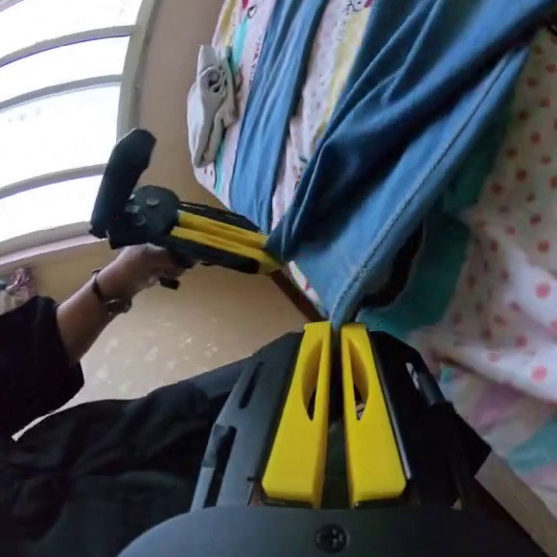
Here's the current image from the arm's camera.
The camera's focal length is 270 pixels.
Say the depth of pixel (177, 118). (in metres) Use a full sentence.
Looking through the camera, pixel (177, 118) is about 1.24 meters away.
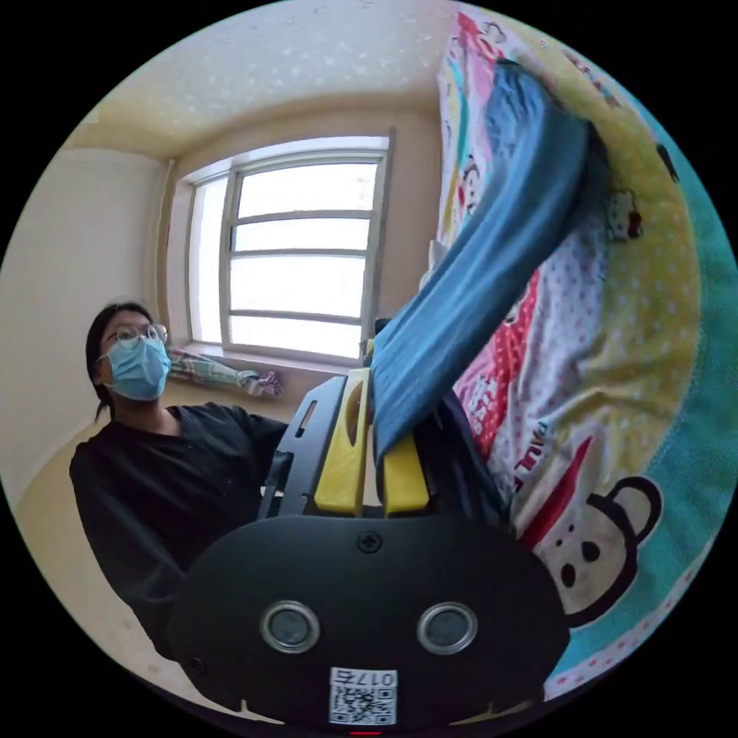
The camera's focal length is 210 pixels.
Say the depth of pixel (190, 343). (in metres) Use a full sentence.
Looking through the camera, pixel (190, 343) is about 1.82 meters away.
